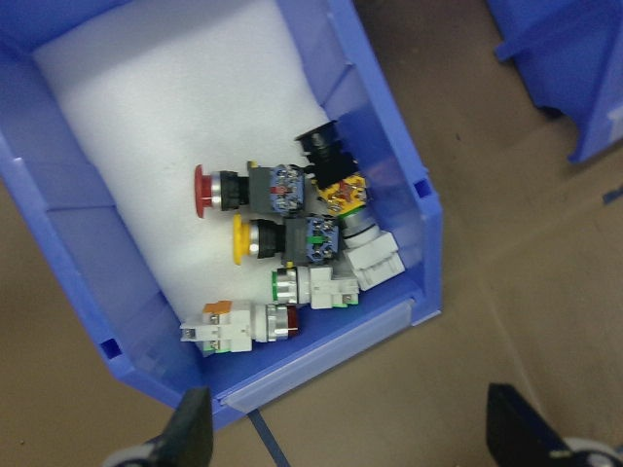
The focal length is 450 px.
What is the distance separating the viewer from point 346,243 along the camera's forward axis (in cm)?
34.0

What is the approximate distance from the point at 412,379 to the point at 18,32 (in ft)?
1.34

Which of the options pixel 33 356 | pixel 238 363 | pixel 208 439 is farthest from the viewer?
pixel 33 356

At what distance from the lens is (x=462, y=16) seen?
38.7 centimetres

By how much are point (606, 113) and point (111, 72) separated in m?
0.36

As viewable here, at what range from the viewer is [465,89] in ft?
1.29

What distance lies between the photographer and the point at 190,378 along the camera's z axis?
0.32 meters

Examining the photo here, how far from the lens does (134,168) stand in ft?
1.12

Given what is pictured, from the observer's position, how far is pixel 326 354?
32.9 centimetres

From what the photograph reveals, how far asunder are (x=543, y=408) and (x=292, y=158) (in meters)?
0.33

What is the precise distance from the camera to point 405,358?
40.7 cm

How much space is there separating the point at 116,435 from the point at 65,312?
0.372 feet

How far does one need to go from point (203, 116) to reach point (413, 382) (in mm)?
293

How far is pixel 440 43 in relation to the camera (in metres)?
0.39

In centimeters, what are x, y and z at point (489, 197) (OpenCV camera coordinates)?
(15.6, -3.2, 40.4)

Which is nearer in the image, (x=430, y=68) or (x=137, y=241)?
(x=137, y=241)

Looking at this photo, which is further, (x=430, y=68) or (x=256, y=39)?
(x=430, y=68)

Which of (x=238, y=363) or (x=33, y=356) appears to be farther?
(x=33, y=356)

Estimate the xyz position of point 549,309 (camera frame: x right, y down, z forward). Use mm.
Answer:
(219, 72, 420)

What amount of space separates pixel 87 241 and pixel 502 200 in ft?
1.10

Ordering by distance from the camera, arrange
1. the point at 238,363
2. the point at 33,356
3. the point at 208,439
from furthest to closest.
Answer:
the point at 33,356 > the point at 238,363 > the point at 208,439

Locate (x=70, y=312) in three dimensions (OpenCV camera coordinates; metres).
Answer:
(-0.202, 0.066, 0.370)

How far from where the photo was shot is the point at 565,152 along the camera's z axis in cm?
40.9
